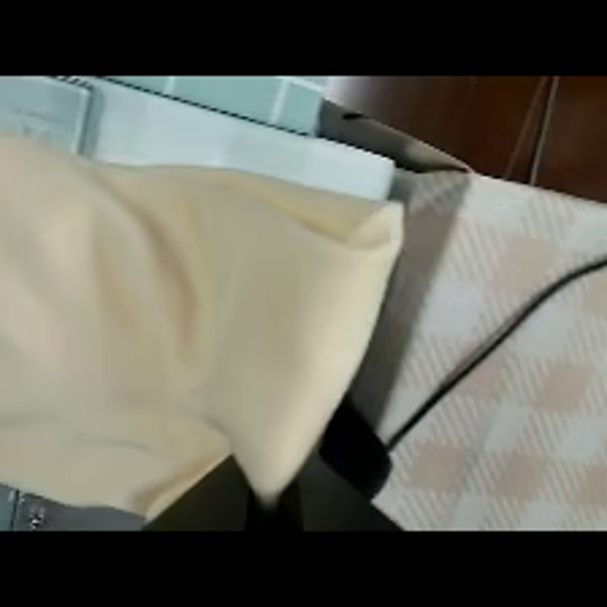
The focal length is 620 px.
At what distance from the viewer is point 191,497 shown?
148 mm
